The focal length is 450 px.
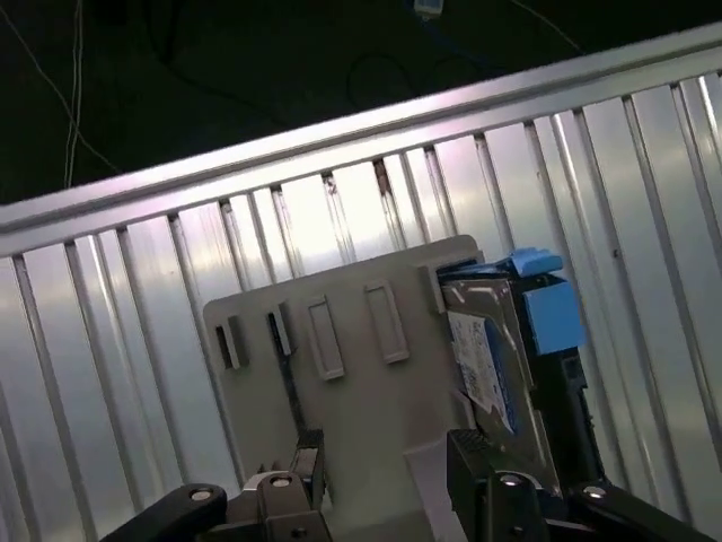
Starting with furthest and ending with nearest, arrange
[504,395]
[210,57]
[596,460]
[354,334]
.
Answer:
1. [210,57]
2. [354,334]
3. [504,395]
4. [596,460]

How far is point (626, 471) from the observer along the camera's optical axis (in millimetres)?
339

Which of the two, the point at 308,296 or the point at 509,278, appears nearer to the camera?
the point at 509,278

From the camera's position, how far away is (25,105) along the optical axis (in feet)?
3.812

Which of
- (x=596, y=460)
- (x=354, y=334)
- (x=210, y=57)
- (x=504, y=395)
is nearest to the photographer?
(x=596, y=460)

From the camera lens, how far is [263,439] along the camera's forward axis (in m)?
0.327

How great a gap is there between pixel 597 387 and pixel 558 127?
0.202 m

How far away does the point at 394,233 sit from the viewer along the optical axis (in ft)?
1.125

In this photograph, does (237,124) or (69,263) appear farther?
(237,124)

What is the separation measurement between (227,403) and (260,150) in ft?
0.621

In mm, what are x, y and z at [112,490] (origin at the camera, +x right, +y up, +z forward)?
(-183, -160, 330)

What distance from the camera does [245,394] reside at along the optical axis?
1.074 ft

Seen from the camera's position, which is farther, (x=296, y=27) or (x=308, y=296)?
(x=296, y=27)

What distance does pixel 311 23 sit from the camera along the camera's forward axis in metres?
1.163

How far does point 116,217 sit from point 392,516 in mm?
302

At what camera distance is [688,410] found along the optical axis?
1.115 feet

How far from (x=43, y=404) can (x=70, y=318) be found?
6.7cm

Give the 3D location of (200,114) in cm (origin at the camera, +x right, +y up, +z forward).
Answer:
(-41.3, 42.1, 116.4)

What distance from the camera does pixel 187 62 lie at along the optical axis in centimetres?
116.1

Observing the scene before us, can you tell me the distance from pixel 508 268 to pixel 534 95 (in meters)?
0.221

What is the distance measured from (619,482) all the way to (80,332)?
423 mm

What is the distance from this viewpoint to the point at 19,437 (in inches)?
12.93

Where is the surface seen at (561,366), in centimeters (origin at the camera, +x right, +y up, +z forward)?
(8.3, -3.7, 18.3)
